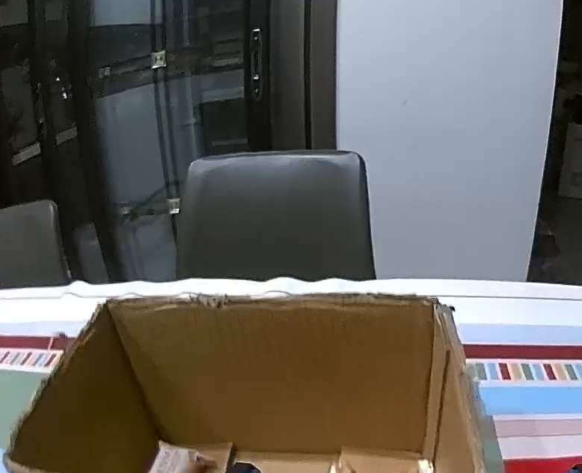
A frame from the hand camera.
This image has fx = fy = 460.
Query: Need the farther of the spot at pixel x=399, y=358 and the spot at pixel x=509, y=143 from the camera.
Result: The spot at pixel x=509, y=143.
Query: Of the spot at pixel x=535, y=190 and the spot at pixel x=491, y=370, which has the smaller depth?
Result: The spot at pixel x=491, y=370.
Query: distance camera the spot at pixel x=460, y=25
Round it. Say it as you would aloud.
Result: One hundred seven centimetres.
